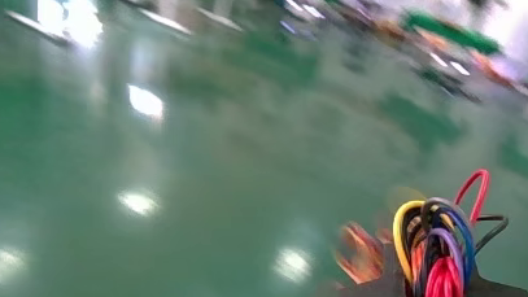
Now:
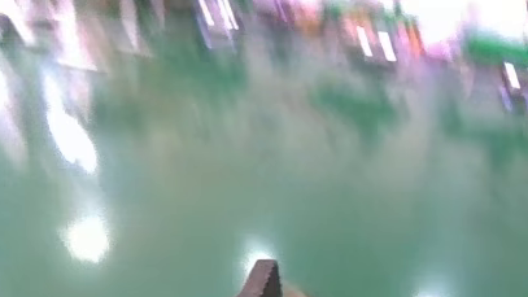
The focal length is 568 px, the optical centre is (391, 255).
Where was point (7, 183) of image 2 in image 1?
[90, 123]
